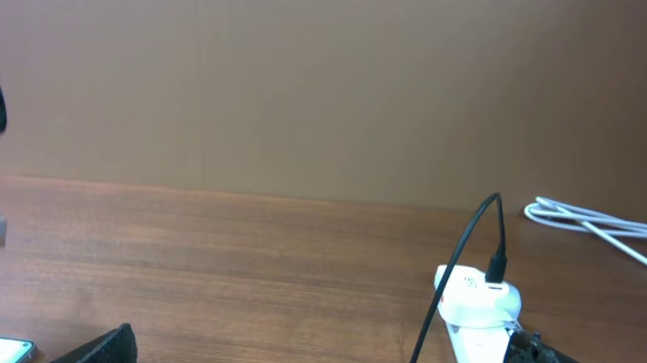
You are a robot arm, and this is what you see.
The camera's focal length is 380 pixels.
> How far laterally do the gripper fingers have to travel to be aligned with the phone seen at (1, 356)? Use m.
It's 0.257 meters left.
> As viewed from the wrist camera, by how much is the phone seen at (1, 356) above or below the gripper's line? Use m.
Just 0.162 meters down.
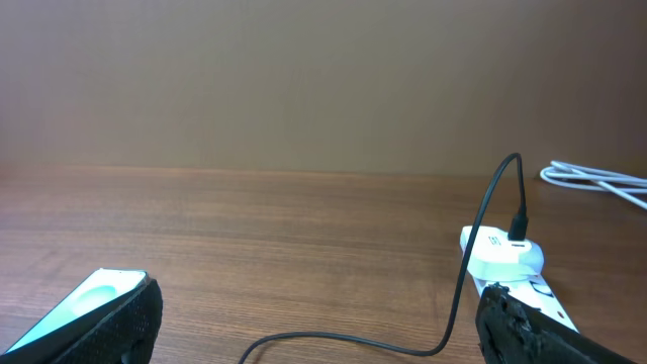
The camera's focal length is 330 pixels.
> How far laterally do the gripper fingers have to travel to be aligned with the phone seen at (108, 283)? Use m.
It's 0.237 meters left.
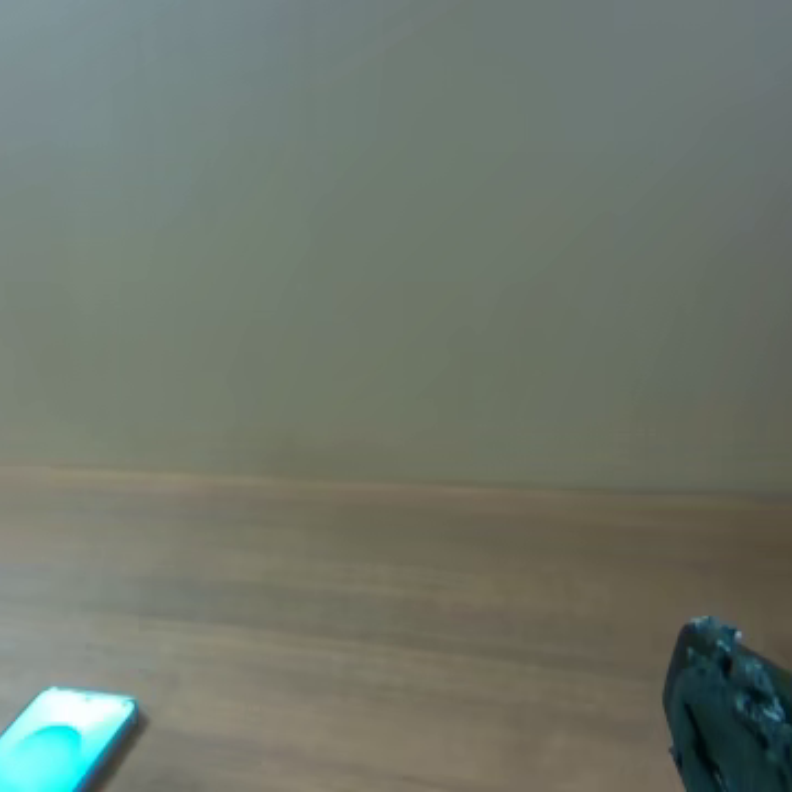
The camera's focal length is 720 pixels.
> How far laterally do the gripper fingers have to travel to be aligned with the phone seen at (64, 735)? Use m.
It's 0.147 meters left.
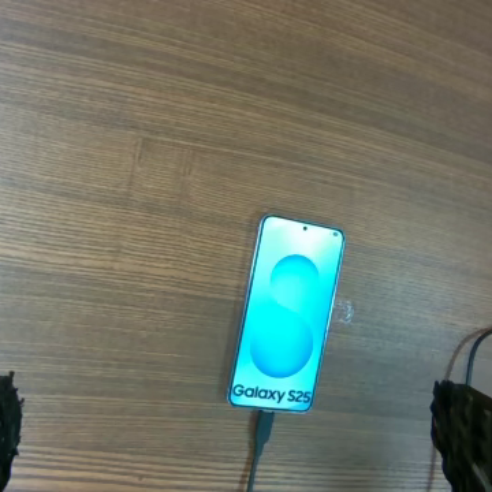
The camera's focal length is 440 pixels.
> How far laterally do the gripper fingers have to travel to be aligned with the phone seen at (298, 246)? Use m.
It's 0.049 meters right.
